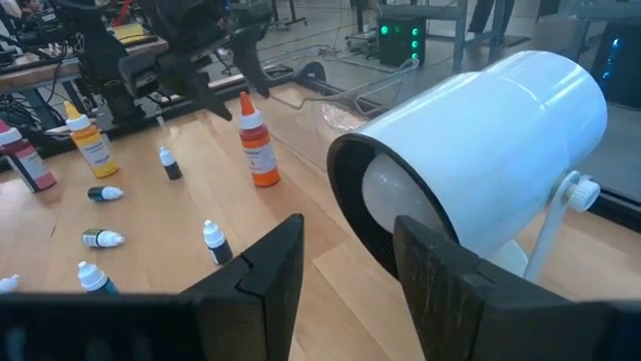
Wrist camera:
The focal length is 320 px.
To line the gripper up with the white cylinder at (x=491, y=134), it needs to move 7.4 cm to the right.
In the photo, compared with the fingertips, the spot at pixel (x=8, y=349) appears lower.
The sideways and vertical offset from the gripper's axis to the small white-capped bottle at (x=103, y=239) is 24.5 cm to the left and 12.6 cm down.
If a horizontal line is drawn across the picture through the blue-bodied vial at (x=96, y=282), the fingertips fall above it.
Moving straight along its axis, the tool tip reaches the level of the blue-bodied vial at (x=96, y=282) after 13.0 cm.
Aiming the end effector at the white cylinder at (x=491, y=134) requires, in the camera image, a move up.
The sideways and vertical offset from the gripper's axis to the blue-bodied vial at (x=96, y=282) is 20.1 cm to the left and 12.2 cm down.
